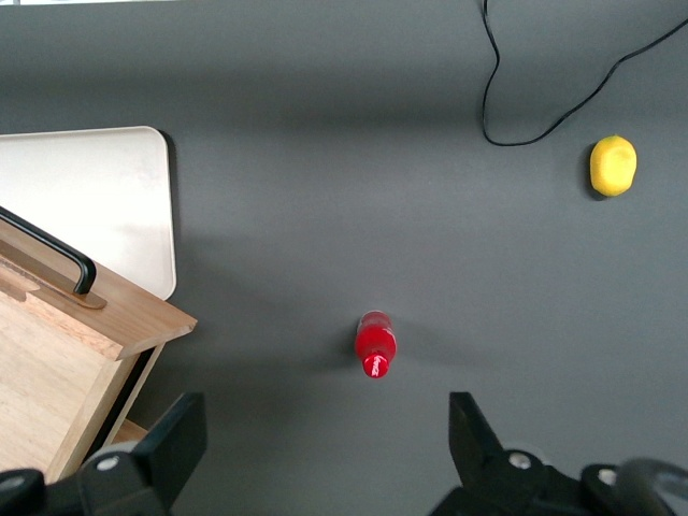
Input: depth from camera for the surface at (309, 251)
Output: 623 mm, roughly.
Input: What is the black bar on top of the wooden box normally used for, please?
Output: As a handle for gripping
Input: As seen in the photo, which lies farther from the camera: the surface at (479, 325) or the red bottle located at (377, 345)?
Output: Farther: the surface at (479, 325)
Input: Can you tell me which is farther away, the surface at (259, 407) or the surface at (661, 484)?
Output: Probably the surface at (259, 407).
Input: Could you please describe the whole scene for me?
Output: A plain grey surface is seen from above, with a small red bottle near the middle and a yellow, lemon-like object towards the upper right. On the left are a white board or tray and a light wooden box with a black handle, while a black cable curves across the top right. Black gripper parts show along the bottom edge.
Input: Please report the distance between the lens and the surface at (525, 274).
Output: Close to 611 mm.
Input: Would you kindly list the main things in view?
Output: Red bottle, yellow lemon-like object, wooden box, white board or tray, black cable, black gripper parts
